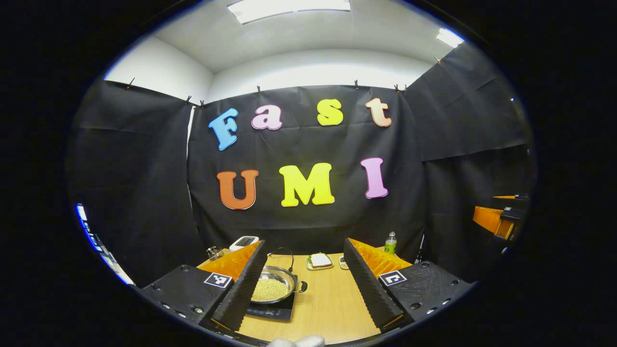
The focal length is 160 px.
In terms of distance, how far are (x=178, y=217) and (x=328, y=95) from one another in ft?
4.884

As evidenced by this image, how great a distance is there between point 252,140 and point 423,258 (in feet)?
5.189

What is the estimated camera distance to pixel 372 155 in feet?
3.145

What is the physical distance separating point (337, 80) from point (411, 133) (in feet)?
2.658

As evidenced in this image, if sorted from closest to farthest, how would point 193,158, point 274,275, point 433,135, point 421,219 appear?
point 274,275 < point 433,135 < point 421,219 < point 193,158

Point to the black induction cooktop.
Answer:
(270,312)

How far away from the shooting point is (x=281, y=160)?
1.000 metres

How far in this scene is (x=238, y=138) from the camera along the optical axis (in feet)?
3.297

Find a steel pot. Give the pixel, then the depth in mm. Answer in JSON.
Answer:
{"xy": [271, 286], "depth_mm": 478}

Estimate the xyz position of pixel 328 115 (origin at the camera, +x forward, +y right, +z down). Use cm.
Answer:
(102.3, 15.7, -49.4)

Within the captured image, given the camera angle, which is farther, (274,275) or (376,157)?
(376,157)

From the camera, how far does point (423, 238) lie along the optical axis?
0.773m

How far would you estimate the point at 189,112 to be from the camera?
874mm

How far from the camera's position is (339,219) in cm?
94.2

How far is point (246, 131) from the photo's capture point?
1.012m

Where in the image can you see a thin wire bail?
(292,262)

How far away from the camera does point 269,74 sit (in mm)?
1408

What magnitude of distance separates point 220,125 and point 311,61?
49.06 inches

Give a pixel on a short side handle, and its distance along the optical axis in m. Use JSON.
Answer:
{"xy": [303, 286], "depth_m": 0.503}

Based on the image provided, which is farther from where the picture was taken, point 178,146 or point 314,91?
point 314,91

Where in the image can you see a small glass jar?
[215,251]

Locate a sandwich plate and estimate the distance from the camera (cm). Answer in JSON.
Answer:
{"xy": [320, 261], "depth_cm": 70.6}

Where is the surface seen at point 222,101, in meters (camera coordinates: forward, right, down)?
(1.034, -0.721, -0.721)
